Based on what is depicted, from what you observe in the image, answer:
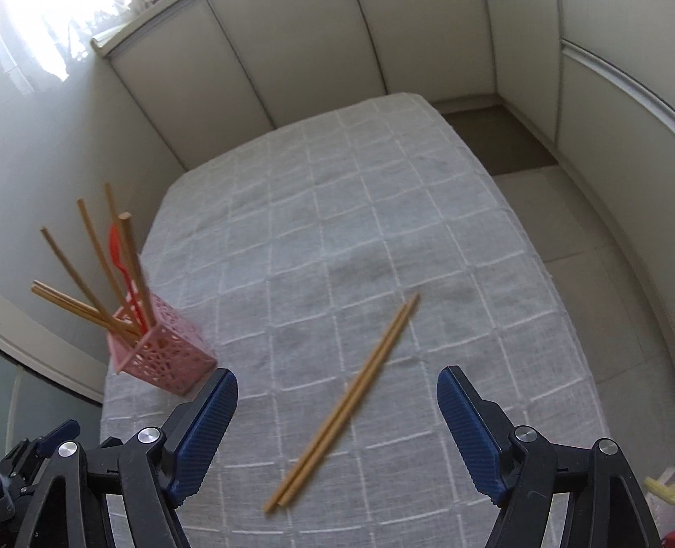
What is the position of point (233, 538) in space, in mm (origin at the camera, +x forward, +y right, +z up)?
(215, -100, -246)

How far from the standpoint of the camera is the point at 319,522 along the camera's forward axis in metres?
0.212

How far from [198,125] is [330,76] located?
1.574 feet

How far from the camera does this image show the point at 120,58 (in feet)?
2.049

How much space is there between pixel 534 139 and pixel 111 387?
127.2 cm

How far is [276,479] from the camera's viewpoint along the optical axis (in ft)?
0.797

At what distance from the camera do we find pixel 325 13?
26.49 inches

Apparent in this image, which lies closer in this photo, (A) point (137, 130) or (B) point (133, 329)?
(B) point (133, 329)

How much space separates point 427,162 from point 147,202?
0.840 m

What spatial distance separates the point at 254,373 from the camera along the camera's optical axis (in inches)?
12.19

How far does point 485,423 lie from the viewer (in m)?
0.063

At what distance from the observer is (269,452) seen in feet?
0.849

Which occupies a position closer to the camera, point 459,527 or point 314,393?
point 459,527

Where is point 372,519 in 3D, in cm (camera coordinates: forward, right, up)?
(20.4, 2.9, -19.5)

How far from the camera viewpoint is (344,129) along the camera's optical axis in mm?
518

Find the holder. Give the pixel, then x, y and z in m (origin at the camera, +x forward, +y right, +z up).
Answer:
(160, 358), at (0.275, -0.179, -0.077)

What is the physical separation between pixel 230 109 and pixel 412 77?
623mm

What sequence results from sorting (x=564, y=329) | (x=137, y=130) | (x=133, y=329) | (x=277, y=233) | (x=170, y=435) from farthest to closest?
(x=137, y=130), (x=277, y=233), (x=133, y=329), (x=564, y=329), (x=170, y=435)
